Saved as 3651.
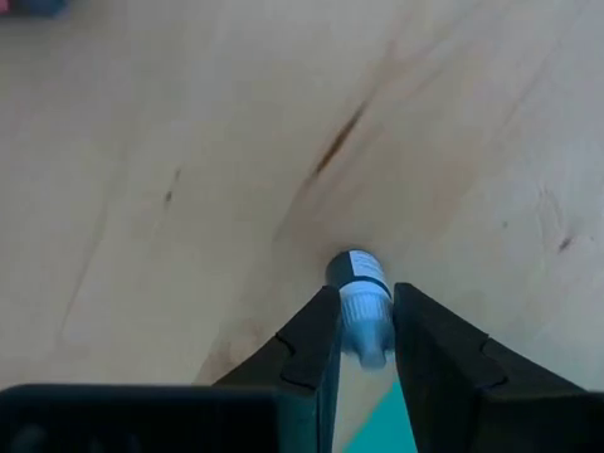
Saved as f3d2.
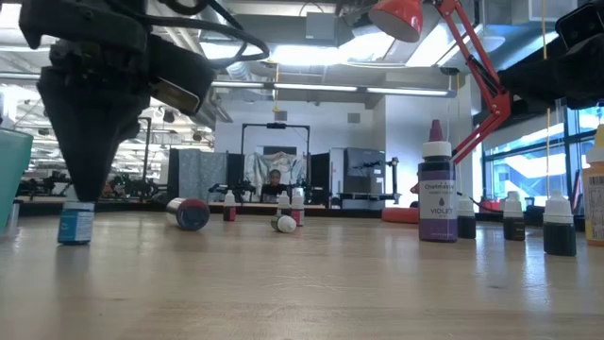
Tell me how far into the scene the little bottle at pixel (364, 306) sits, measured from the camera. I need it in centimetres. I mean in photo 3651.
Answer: 9.8cm
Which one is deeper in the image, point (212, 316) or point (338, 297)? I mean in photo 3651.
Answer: point (212, 316)
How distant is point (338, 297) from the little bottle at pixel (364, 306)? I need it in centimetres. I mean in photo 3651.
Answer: 0.8cm
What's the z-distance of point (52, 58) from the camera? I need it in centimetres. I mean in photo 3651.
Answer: 10.8cm
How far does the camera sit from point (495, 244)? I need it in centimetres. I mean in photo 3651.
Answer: 13.3cm
